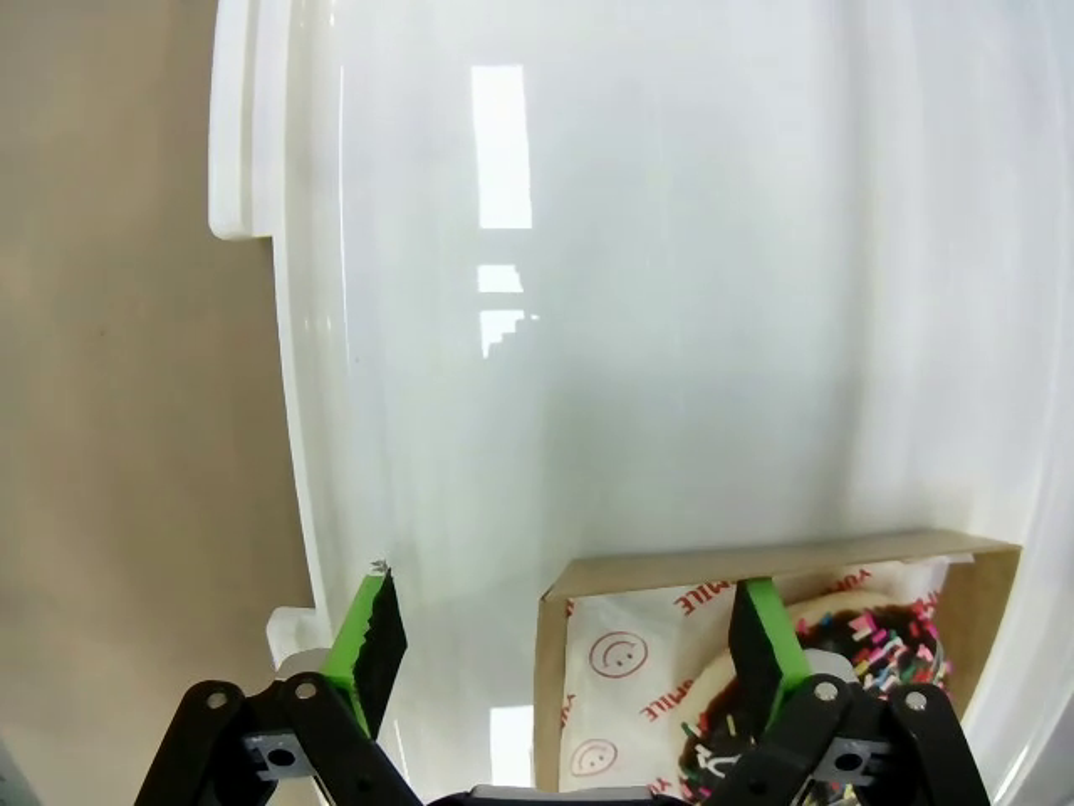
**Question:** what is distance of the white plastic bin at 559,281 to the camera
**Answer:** Roughly 5.8 in

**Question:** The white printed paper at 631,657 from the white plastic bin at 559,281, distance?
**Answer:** Roughly 4.4 in

